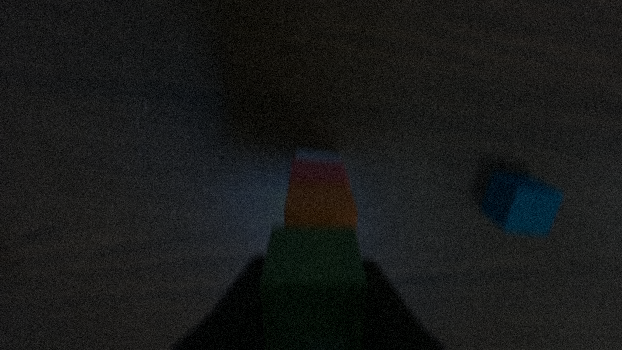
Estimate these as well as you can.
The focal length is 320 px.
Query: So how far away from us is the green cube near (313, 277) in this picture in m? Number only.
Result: 0.08
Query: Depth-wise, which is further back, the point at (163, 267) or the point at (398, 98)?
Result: point at (163, 267)
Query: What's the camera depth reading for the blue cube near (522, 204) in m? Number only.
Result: 0.17
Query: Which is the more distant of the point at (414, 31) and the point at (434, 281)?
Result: point at (434, 281)
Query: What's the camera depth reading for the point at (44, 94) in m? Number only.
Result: 0.17
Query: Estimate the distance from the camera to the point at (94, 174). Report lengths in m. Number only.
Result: 0.19
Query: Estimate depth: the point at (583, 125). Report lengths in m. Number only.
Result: 0.18
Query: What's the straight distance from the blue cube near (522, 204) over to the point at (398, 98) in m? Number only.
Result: 0.09
